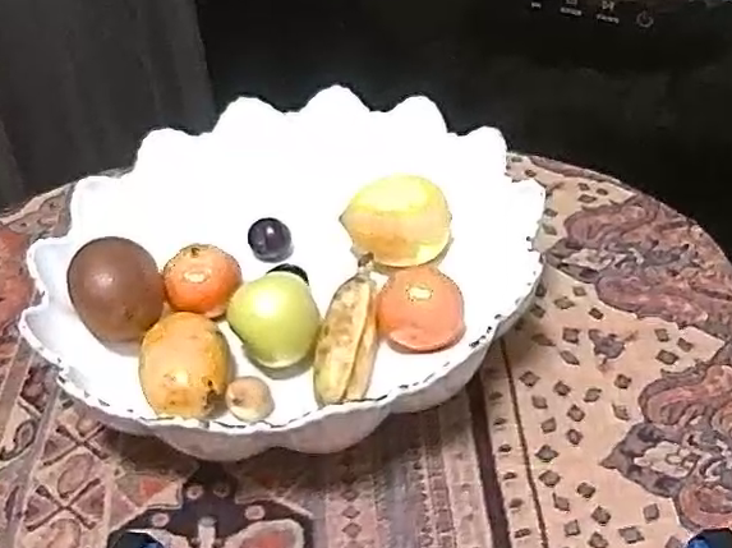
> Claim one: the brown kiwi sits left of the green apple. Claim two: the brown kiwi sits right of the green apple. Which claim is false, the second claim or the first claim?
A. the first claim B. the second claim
B. the second claim
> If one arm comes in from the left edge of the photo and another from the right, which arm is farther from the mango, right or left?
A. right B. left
A. right
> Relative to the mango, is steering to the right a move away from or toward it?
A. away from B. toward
A. away from
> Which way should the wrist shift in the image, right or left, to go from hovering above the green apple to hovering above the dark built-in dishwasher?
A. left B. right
B. right
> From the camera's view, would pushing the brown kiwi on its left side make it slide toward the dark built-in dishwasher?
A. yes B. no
A. yes
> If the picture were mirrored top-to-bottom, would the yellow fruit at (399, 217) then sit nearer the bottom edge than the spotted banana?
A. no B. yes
B. yes
